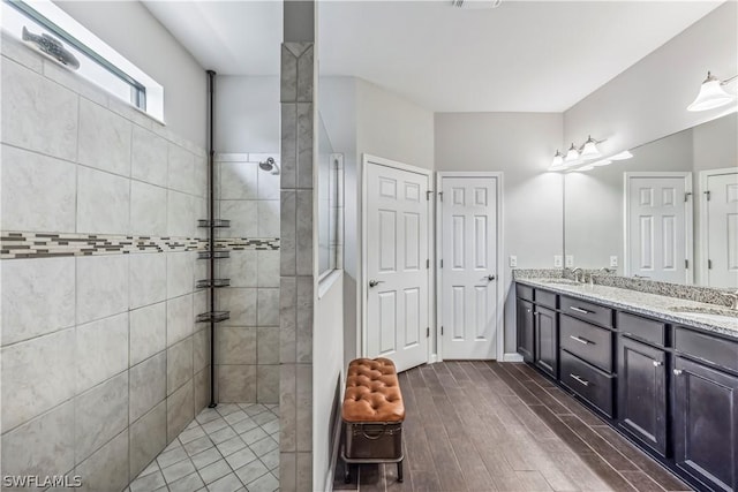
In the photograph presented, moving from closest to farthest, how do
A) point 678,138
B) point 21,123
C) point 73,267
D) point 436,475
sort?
point 21,123 → point 73,267 → point 436,475 → point 678,138

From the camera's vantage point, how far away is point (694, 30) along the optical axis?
6.88ft

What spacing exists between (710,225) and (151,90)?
146 inches

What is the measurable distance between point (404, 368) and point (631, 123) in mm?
2982

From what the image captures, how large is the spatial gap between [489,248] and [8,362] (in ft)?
11.5

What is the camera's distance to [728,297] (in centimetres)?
192

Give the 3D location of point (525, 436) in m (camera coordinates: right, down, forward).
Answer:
(1.03, 1.25, 2.05)

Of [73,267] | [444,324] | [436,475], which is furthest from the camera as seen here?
[444,324]

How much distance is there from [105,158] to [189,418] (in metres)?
1.81

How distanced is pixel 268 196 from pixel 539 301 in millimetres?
2651

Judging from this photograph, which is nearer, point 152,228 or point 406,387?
point 152,228

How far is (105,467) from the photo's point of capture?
4.96 feet

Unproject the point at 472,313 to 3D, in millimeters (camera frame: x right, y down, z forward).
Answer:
(1126, 743, 3393)

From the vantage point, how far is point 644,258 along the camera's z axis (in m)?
2.51

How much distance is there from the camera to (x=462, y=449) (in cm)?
191

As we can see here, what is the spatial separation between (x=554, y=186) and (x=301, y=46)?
3278mm

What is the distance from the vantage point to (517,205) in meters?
3.45

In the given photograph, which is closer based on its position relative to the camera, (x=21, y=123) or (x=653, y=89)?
(x=21, y=123)

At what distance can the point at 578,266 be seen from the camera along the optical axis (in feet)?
10.7

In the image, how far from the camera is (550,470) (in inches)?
68.7

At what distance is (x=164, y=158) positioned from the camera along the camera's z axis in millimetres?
1979

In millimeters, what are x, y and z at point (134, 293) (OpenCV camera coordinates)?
(-1304, 263, 1728)

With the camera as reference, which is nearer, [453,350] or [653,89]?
[653,89]
